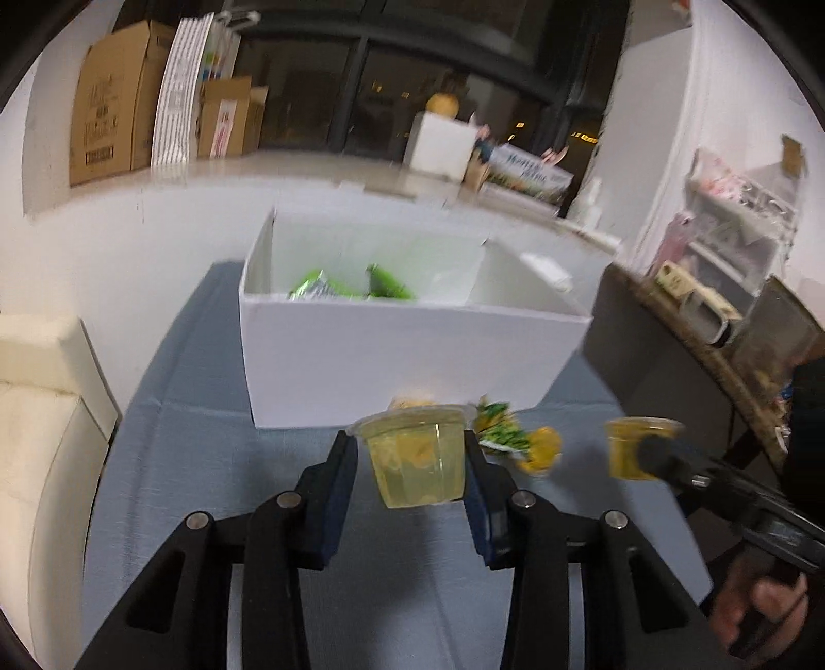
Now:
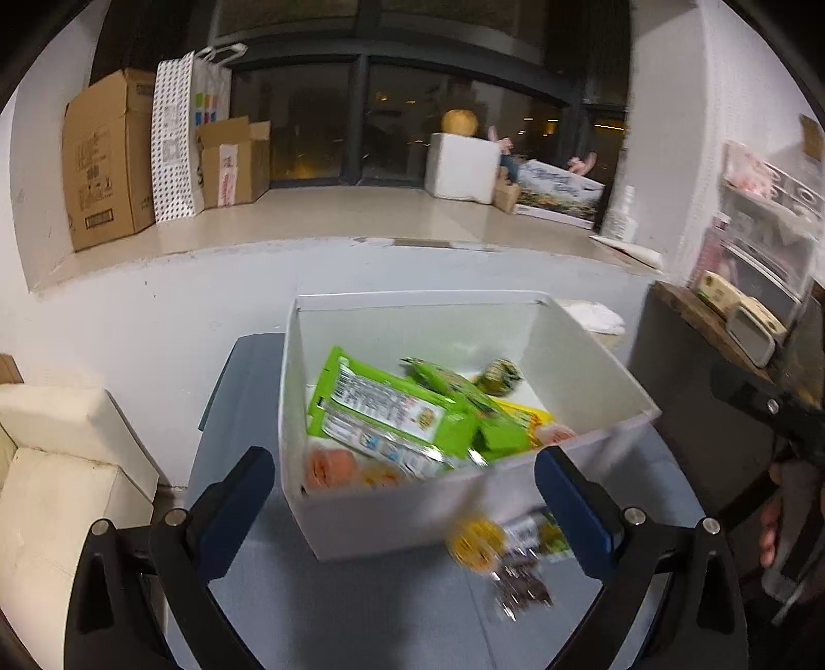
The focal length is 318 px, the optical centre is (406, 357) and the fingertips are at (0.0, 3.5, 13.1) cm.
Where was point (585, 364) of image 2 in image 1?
[525, 291]
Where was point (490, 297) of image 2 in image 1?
[443, 231]
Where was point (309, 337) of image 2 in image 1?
[280, 248]
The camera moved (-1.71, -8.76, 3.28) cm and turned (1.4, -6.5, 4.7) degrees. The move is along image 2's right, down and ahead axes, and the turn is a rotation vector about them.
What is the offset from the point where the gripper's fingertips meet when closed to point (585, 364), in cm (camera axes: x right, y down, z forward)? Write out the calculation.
In image 1: (525, 291)
Lens distortion: too large to triangulate
Estimated depth ~ 29.2 cm
Right of the camera ~ 18.5 cm
Down from the camera ~ 0.7 cm
Offset = (right, down, depth) - fingertips = (18.5, 0.7, 29.2) - (0.0, 3.5, 13.1) = (18.5, -2.8, 16.1) cm
Would the fingertips close on that exact spot? no
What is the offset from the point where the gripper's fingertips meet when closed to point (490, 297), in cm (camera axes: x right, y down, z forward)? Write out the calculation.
In image 1: (443, 231)
Lens distortion: too large to triangulate
Estimated depth ~ 33.8 cm
Right of the camera ~ 9.2 cm
Down from the camera ~ -6.6 cm
Offset = (right, down, depth) - fingertips = (9.2, -6.6, 33.8) - (0.0, 3.5, 13.1) = (9.2, -10.1, 20.7) cm
Would the fingertips close on that exact spot? no
